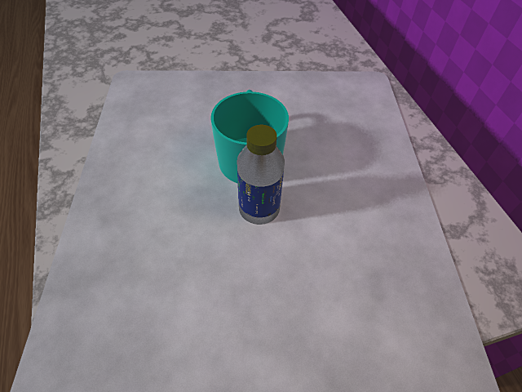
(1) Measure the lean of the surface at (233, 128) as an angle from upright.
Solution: ~4°.
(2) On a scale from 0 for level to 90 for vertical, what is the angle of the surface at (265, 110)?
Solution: ~87°.
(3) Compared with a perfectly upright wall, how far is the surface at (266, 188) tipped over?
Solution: ~0°.
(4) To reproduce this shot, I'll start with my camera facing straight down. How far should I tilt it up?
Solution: ~37°.
